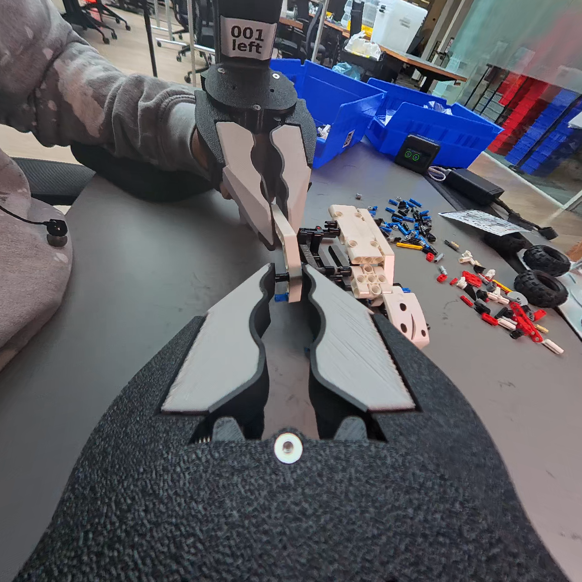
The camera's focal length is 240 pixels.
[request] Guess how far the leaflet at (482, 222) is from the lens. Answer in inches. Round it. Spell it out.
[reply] sixteen inches
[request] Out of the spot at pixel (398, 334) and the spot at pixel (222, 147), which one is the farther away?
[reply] the spot at pixel (222, 147)
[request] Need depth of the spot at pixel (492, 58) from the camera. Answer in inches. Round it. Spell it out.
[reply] one hundred fifty-six inches
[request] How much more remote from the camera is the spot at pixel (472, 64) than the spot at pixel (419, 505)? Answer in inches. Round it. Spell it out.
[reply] one hundred sixty-seven inches
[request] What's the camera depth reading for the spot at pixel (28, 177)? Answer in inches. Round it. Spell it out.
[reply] fourteen inches
